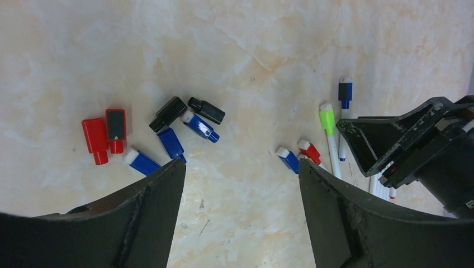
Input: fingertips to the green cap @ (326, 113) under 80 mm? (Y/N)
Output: N
